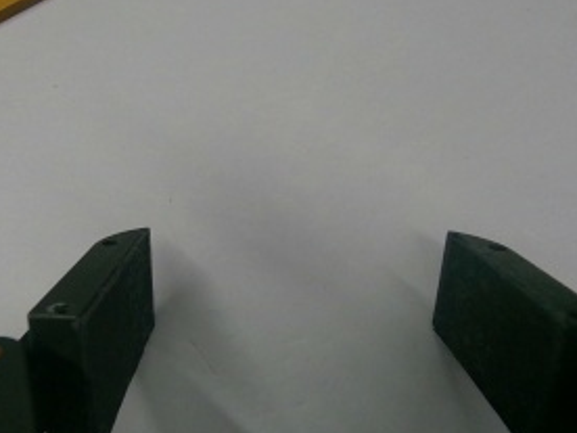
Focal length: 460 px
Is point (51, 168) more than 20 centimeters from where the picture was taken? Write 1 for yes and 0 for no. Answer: 0
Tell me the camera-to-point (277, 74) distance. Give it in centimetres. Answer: 14.8 centimeters
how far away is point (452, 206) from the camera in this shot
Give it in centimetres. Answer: 12.6 centimeters
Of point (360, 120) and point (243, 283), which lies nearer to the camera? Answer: point (243, 283)
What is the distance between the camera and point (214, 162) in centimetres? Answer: 12.7 centimeters
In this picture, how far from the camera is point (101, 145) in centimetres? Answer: 12.7 centimeters
